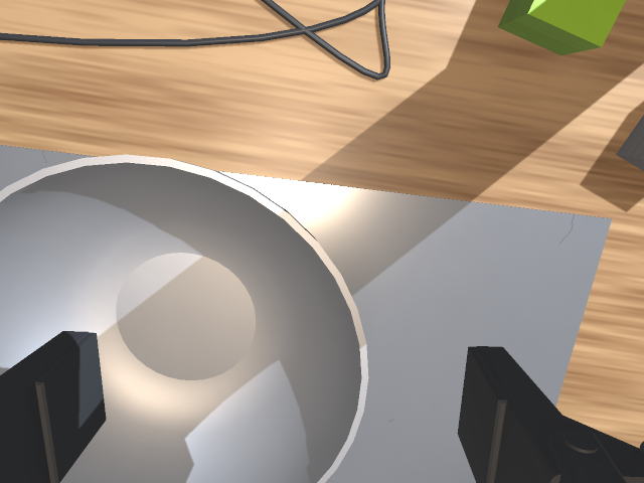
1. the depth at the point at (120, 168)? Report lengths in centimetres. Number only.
19.5
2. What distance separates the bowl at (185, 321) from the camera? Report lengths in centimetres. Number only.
25.9
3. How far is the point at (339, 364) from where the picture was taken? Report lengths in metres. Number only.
0.231
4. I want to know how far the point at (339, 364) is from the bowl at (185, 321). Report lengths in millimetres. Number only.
90
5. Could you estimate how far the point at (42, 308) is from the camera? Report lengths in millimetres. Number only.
242
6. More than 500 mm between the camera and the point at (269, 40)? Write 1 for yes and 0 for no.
0
